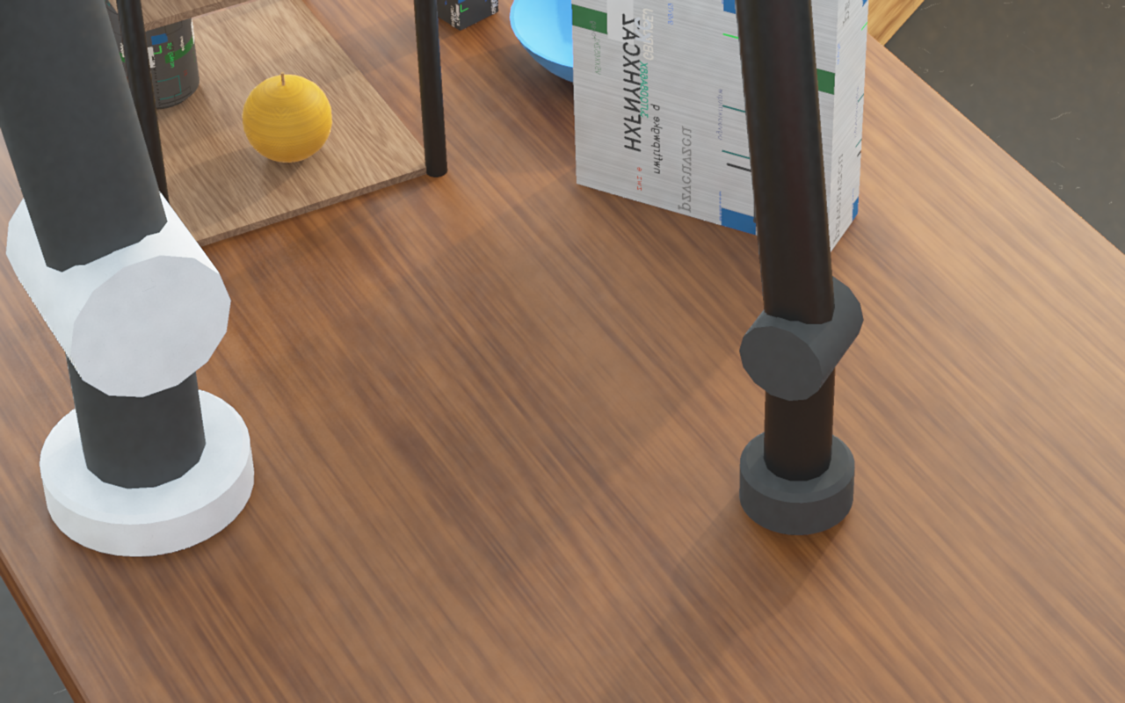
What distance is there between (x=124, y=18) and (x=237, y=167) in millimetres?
227

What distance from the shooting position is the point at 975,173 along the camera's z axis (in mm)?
2071

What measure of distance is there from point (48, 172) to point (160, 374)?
15.4 centimetres

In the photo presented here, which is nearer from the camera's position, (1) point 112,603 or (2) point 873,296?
(1) point 112,603

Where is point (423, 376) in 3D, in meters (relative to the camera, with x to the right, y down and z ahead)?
(-0.092, 0.016, 1.917)

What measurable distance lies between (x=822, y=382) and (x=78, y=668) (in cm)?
47.0

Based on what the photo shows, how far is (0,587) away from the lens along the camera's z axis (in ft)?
9.579

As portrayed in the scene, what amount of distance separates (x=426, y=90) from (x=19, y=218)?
39.5cm

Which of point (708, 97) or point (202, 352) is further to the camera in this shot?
point (708, 97)

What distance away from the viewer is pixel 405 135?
2114 millimetres

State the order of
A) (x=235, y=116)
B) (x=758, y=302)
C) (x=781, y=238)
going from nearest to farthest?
1. (x=781, y=238)
2. (x=758, y=302)
3. (x=235, y=116)

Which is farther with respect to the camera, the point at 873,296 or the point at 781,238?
the point at 873,296

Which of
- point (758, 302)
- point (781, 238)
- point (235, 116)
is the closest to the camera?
point (781, 238)

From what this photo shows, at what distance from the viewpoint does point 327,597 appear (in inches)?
69.40

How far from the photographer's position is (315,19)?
223.4 centimetres

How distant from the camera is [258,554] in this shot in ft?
5.882

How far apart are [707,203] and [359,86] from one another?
0.990ft

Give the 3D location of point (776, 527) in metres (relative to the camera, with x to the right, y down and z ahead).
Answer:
(0.131, 0.108, 1.788)

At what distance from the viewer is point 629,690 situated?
169.7 centimetres

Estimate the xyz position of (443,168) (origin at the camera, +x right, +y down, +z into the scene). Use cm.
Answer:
(-8.5, -13.1, 208.2)

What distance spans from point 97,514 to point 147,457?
46 millimetres

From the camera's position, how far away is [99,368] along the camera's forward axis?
1.693m

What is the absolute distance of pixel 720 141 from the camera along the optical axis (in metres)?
1.986
